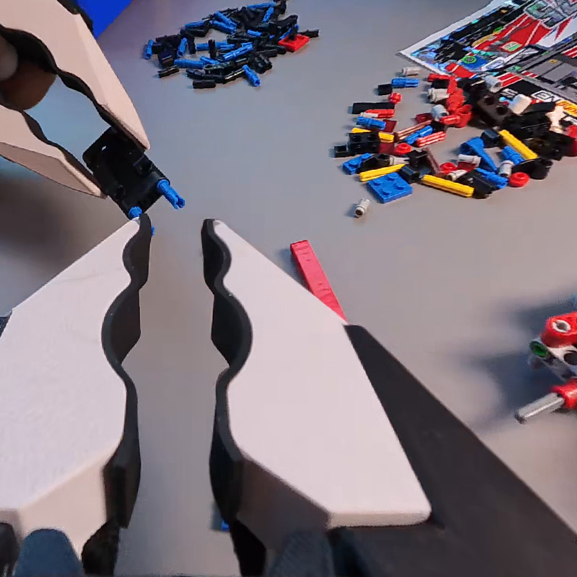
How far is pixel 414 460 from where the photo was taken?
0.249 feet

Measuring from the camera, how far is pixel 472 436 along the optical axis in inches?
3.22

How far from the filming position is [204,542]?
0.168 m

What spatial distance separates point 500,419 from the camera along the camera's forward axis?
199 mm

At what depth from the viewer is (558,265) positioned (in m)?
0.243

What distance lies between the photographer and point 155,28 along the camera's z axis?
1.344ft
